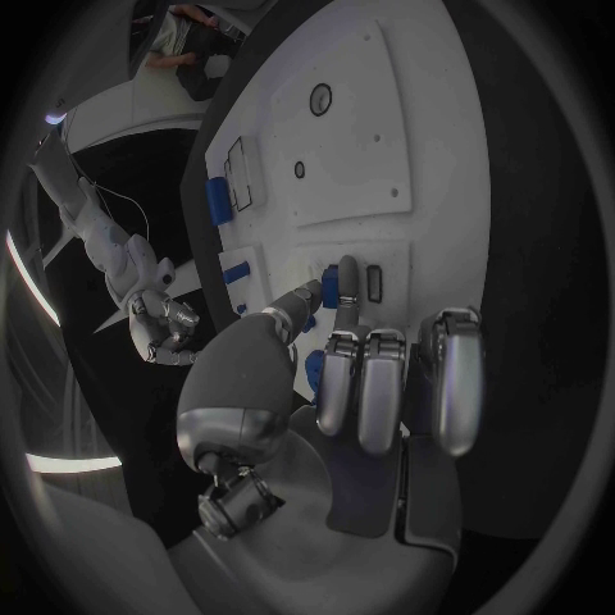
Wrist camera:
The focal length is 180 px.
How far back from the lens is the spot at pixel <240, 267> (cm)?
22.8

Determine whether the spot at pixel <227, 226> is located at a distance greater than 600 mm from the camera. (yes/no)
no

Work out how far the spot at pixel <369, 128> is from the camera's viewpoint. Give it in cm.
8.3

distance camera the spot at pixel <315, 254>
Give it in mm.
153

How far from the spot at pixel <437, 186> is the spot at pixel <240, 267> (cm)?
23.2

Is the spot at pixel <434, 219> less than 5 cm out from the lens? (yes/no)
no

